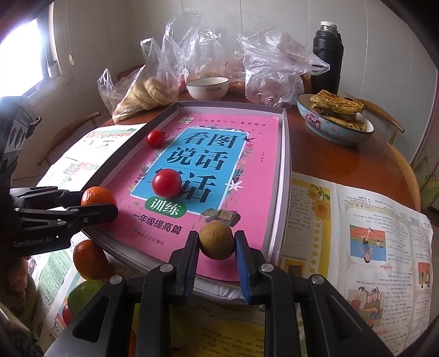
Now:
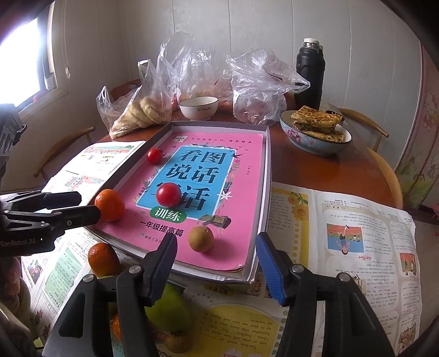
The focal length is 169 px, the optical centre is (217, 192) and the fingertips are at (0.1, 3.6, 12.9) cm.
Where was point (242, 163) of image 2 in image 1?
[255, 148]
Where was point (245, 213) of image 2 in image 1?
[257, 208]
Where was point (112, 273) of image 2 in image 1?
[99, 275]
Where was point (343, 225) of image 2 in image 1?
[367, 227]
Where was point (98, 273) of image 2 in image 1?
[83, 273]
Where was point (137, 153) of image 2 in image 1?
[137, 136]
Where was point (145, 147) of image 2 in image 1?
[145, 129]
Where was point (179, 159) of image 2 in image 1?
[183, 142]
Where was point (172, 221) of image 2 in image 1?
[170, 215]
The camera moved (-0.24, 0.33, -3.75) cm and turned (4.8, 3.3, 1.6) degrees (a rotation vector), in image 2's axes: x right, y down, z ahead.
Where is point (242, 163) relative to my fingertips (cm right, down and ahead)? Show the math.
Match in image 1: (255, 148)
Lens distortion: small
Corrected for the turn = (255, 148) rotated by (-4.8, -3.3, -1.6) degrees = (243, 162)
Disparity in x = 243 - 242 = 1 px, too small to triangulate
Estimated depth ≈ 27.5 cm
Right of the camera = (x - centre x) · depth / focal length = (242 - 217) · 27.5 / 169 = 4.1 cm
Down from the camera = (y - centre y) · depth / focal length = (163 - 192) · 27.5 / 169 = -4.7 cm
From the fingertips = (right, down, depth) - fingertips = (4.1, -4.7, 27.5) - (0.1, 3.6, 12.9) = (4.0, -8.3, 14.6) cm
Would closing now pinch that exact spot? no
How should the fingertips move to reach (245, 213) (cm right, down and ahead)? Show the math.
Match in image 1: (257, 208)
Lens distortion: small
Corrected for the turn = (257, 208) rotated by (-4.8, -3.3, -1.6) degrees = (248, 221)
Disparity in y = 221 - 213 = 8 px, too small to triangulate
Estimated depth ≈ 20.0 cm
Right of the camera = (x - centre x) · depth / focal length = (245 - 217) · 20.0 / 169 = 3.3 cm
Down from the camera = (y - centre y) · depth / focal length = (213 - 192) · 20.0 / 169 = 2.5 cm
From the fingertips = (right, down, depth) - fingertips = (3.3, 2.5, 20.0) - (0.1, 3.6, 12.9) = (3.2, -1.1, 7.1) cm
Would closing now pinch that exact spot? no
